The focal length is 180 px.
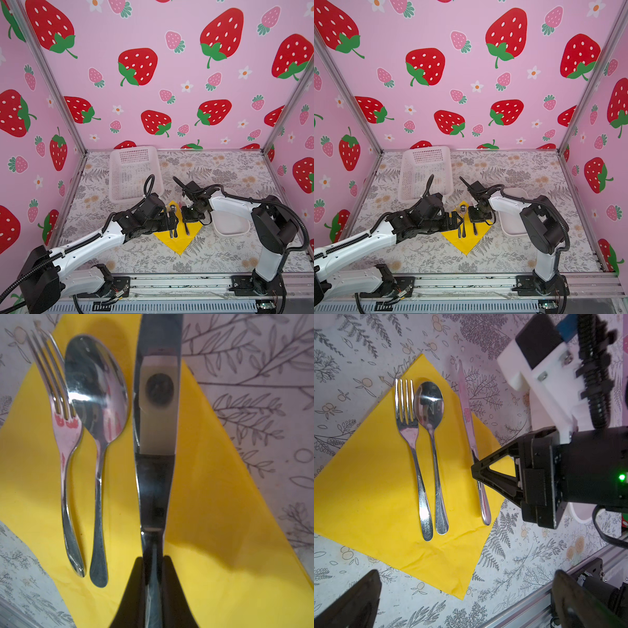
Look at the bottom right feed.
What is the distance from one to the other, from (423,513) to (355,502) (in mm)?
67

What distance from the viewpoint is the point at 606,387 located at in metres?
0.130

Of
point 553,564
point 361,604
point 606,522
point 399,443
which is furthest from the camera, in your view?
point 606,522

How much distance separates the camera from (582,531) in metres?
0.400

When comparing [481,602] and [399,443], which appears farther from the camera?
[481,602]

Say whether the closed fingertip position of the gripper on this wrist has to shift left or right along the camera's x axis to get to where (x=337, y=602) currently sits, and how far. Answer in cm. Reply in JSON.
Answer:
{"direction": "left", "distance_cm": 5.2}

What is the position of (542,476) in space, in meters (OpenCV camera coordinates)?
(0.050, 0.004, 0.124)

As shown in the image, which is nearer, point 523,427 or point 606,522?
point 523,427

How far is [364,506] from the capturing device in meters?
0.170

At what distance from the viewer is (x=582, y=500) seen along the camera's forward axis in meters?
0.138

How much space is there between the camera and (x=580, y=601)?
0.227ft

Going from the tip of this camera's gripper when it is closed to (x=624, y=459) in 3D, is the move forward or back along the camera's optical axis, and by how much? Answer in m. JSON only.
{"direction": "forward", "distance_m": 0.025}

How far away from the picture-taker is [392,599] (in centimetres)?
18.7

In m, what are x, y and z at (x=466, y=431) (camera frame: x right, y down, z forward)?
(-0.007, -0.047, 0.234)

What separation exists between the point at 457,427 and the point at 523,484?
123 millimetres

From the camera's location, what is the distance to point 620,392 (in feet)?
1.655

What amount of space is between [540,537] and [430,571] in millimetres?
212

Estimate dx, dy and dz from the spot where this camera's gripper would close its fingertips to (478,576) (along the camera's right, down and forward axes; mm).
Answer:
(13, 88, 157)

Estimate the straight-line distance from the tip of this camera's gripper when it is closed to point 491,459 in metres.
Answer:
0.121

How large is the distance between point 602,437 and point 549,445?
4.3 centimetres

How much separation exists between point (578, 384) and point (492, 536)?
20.3 cm

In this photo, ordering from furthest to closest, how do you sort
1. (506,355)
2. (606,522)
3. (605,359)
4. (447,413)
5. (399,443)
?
(606,522)
(447,413)
(399,443)
(506,355)
(605,359)

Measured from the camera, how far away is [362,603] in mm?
74

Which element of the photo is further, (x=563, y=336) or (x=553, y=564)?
(x=553, y=564)

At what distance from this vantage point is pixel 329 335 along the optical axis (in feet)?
0.524

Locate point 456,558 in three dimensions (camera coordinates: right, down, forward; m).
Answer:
(-0.019, 0.106, 0.223)

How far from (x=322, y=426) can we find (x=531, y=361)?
7.31 inches
